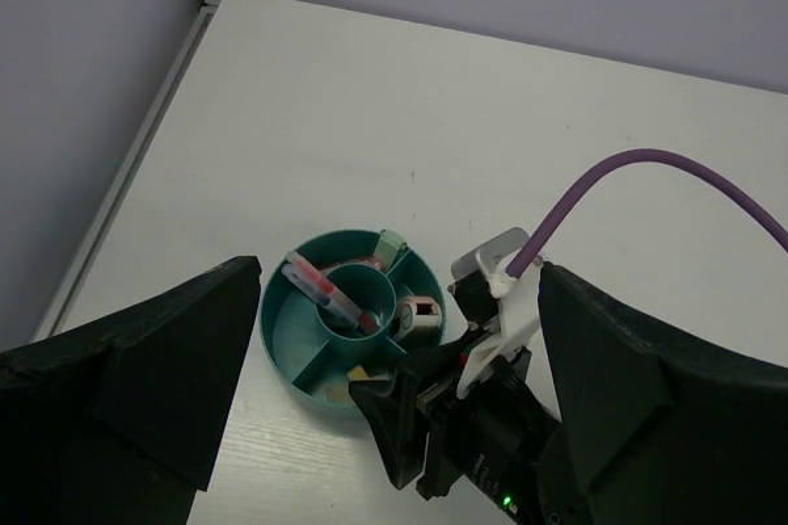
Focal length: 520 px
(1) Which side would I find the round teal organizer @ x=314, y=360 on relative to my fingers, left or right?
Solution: I'm going with left.
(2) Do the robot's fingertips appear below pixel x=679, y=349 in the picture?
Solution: No.
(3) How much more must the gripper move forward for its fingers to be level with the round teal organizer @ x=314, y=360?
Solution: Around 8.3cm to go.
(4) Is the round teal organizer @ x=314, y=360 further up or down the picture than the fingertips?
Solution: In the picture, the round teal organizer @ x=314, y=360 appears further down.
